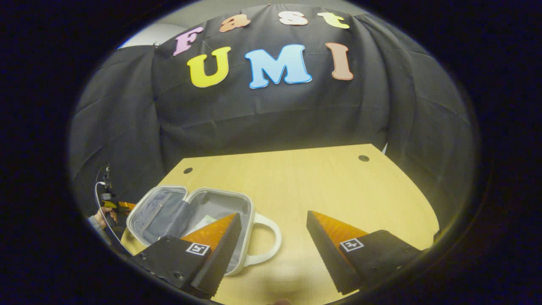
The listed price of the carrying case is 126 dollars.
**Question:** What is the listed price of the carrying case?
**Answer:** The listed price of the carrying case is 126 dollars.

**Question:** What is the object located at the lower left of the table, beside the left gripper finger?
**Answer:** An open case

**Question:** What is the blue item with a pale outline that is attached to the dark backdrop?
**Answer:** The letter M

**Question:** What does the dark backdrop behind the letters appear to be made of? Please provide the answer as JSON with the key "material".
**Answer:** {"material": "fabric"}

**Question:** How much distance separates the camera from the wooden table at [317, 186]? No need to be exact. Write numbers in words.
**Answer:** four hundred twenty-six millimetres

